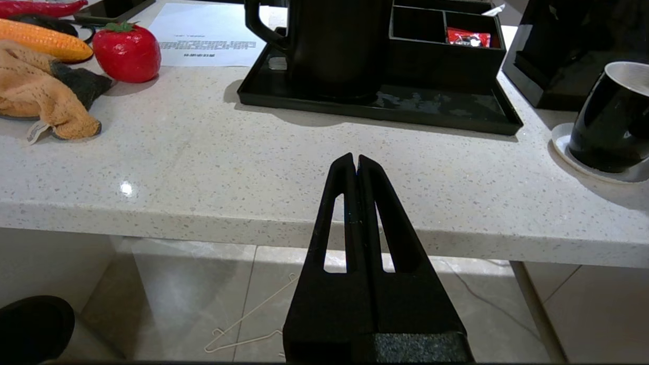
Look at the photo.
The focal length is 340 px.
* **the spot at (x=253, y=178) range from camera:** 35.6 cm
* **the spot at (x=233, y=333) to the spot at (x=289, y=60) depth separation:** 63.7 cm
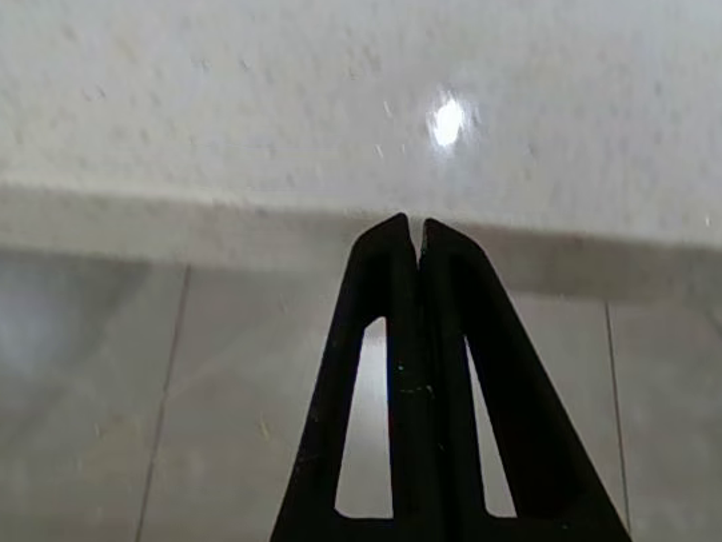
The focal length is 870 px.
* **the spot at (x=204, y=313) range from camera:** 124.9 cm
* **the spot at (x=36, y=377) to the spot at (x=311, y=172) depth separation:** 90.0 cm
